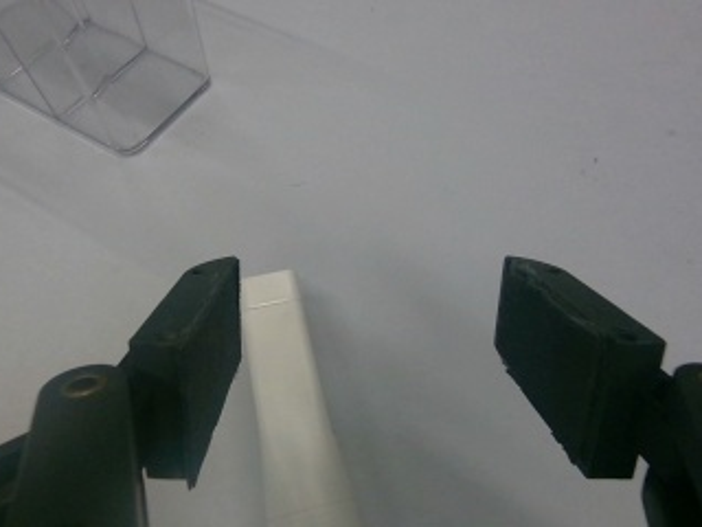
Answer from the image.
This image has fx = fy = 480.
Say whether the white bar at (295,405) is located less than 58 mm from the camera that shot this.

No

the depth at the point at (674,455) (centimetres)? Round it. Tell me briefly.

In this image, the depth of the point at (674,455) is roughly 6 cm.

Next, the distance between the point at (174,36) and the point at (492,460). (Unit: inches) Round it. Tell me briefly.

Going straight from the point at (174,36) to the point at (492,460) covers 8 in.

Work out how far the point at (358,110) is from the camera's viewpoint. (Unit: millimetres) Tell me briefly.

The depth of the point at (358,110) is 217 mm.

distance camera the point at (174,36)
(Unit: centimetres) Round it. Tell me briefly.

The point at (174,36) has a depth from the camera of 21 cm.

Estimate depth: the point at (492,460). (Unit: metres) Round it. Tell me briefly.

Measured from the camera, the point at (492,460) is 0.15 m away.

